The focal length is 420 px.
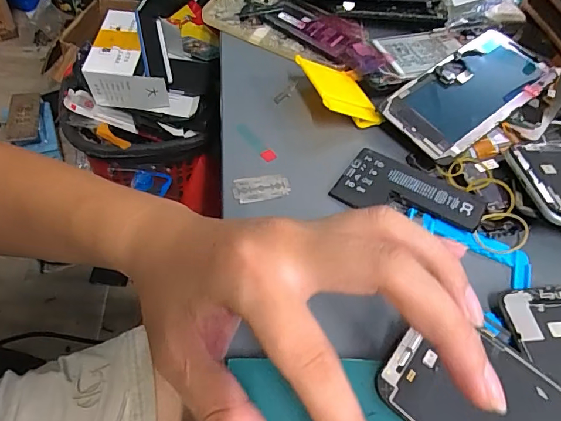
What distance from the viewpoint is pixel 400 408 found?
216mm

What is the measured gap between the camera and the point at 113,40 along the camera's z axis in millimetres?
740

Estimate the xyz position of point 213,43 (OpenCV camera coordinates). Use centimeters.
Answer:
(-15.4, -38.0, 91.7)

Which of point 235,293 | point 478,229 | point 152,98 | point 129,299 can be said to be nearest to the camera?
point 235,293

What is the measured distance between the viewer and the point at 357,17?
436mm

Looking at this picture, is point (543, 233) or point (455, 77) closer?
point (543, 233)

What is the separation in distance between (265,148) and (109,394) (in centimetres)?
27.8

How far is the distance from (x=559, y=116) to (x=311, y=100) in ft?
0.698

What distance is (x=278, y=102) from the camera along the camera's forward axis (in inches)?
14.22

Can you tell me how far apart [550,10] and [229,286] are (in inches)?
19.79

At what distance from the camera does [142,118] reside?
0.789m

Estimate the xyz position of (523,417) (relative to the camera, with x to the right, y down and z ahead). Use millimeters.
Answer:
(119, 102, 225)

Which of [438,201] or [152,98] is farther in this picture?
[152,98]

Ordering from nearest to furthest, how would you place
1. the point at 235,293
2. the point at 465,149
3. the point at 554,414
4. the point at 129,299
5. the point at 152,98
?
the point at 235,293 → the point at 554,414 → the point at 465,149 → the point at 152,98 → the point at 129,299

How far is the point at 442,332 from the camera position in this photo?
0.159 metres

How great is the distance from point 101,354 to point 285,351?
33.8 centimetres

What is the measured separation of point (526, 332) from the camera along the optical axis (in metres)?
0.261

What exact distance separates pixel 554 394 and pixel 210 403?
0.183m

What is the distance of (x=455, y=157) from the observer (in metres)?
0.334

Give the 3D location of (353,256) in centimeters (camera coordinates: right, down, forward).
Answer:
(2.8, 1.8, 17.2)

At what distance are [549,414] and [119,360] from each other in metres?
0.354

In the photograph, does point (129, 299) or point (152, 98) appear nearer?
point (152, 98)

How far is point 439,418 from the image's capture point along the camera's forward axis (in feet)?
0.711
